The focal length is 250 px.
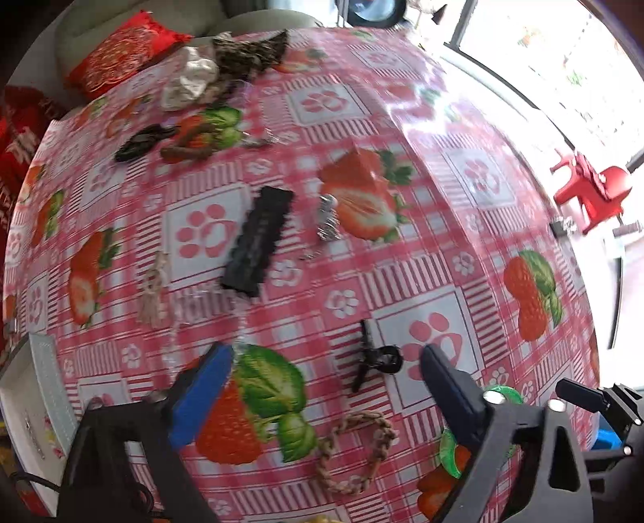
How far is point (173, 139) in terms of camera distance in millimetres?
200

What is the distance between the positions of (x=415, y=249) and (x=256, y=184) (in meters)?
0.128

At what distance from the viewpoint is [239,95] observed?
0.225 metres

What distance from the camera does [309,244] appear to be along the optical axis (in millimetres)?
166

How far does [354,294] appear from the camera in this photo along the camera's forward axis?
6.13 inches

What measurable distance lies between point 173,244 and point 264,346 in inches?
4.00

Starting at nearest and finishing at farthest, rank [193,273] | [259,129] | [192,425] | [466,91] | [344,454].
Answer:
[192,425] < [344,454] < [193,273] < [259,129] < [466,91]

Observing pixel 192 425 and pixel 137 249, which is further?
pixel 137 249

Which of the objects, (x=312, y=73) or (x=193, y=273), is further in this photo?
(x=312, y=73)

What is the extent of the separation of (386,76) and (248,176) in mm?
239

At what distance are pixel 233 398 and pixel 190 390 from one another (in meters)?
0.072

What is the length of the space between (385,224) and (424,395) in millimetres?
121

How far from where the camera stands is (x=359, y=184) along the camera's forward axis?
0.184m

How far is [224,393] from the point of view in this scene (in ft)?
0.427

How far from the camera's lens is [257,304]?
0.151m

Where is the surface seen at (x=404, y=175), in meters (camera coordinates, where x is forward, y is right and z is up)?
(0.191, 0.068, 0.072)

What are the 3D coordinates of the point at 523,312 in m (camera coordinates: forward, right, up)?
(0.156, 0.169, -0.040)

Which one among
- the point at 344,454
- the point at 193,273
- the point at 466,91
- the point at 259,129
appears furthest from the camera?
the point at 466,91

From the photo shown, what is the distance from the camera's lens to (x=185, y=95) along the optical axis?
20.3 centimetres

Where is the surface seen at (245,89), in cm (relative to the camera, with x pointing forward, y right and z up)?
(22.9, -8.8, 20.1)

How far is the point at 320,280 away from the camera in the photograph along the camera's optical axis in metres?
0.158

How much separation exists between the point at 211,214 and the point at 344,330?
0.125 metres

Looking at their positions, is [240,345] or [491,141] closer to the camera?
[240,345]
